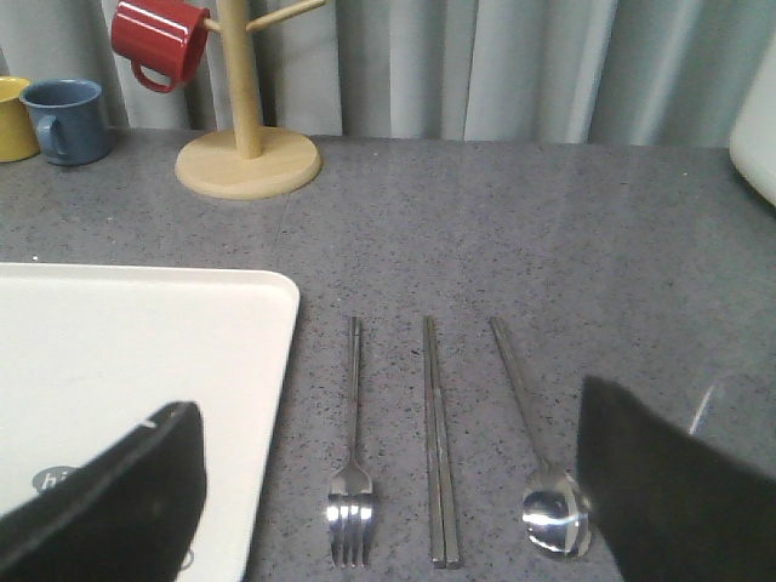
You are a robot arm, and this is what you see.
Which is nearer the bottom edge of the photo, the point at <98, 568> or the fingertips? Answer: the point at <98, 568>
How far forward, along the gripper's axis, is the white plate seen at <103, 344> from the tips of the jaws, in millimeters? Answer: approx. 273 millimeters
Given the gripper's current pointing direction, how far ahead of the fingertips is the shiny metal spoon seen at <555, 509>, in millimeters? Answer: approx. 165 millimeters
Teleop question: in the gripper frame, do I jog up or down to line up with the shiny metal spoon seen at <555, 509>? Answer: down
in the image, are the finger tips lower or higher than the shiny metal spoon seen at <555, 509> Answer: higher
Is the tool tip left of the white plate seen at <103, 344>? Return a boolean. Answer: false
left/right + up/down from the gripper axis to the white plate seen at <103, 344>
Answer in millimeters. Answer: 199 millimeters to the left, then 119 millimeters down
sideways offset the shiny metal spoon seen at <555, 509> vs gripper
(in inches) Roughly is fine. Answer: 4 inches to the right
